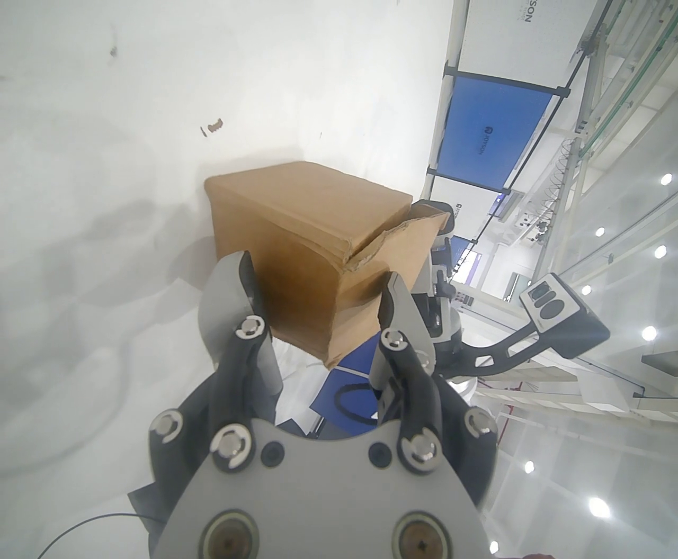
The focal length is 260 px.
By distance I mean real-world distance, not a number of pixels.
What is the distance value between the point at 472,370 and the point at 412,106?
328 mm

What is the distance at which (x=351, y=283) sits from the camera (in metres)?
0.10

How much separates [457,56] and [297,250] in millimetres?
3474

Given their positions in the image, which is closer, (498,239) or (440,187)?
(440,187)

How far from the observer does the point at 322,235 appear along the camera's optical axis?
3.78 inches

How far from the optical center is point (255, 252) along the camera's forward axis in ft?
0.38

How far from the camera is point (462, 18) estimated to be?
2.12 m

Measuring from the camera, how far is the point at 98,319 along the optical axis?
10.0cm

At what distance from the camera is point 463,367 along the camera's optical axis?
23.0 cm

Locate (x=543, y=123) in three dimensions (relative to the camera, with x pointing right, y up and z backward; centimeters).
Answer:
(224.2, 163.7, -248.5)

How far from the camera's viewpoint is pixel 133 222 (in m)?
0.10

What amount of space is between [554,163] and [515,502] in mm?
7203

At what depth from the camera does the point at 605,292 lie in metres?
4.97

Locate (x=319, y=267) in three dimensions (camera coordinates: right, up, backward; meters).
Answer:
(-0.004, 0.005, -0.100)

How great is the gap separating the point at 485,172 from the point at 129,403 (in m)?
4.24

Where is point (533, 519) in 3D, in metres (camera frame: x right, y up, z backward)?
(4.009, -4.705, -4.428)

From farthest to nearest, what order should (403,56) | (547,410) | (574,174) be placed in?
1. (547,410)
2. (574,174)
3. (403,56)

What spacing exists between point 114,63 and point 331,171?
4.46 inches

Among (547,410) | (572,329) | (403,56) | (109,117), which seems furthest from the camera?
(547,410)

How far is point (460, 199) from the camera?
4070 mm

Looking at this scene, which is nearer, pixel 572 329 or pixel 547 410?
pixel 572 329

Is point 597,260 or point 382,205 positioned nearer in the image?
point 382,205

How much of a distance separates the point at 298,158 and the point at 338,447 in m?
0.17
